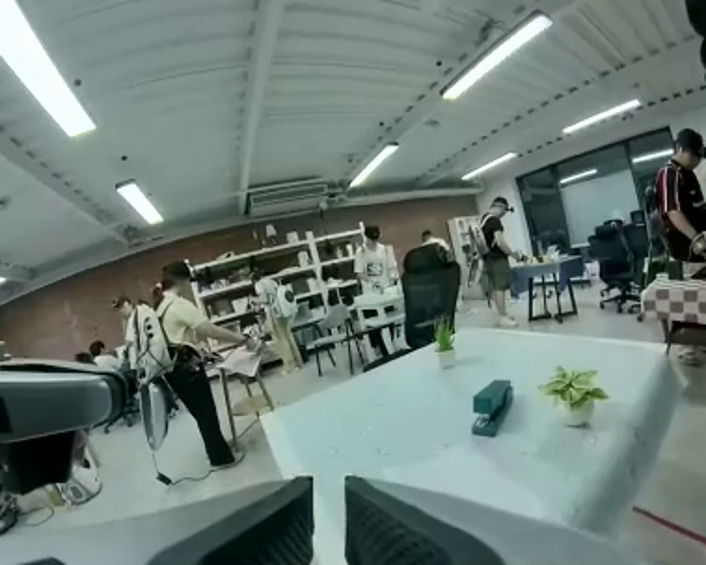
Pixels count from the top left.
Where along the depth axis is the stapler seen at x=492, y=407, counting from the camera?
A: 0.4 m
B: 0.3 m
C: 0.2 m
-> A
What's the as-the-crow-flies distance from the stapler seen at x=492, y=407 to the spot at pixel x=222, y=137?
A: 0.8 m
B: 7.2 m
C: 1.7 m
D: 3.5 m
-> D
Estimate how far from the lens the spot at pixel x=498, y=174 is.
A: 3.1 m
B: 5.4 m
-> B
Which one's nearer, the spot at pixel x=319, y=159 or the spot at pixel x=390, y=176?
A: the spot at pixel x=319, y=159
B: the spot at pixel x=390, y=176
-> A
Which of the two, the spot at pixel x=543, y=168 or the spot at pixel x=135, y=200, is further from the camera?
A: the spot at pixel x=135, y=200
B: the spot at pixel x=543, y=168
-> B
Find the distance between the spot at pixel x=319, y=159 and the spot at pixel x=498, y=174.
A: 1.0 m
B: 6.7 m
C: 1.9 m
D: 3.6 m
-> D
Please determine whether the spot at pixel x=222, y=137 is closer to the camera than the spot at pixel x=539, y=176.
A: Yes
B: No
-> A
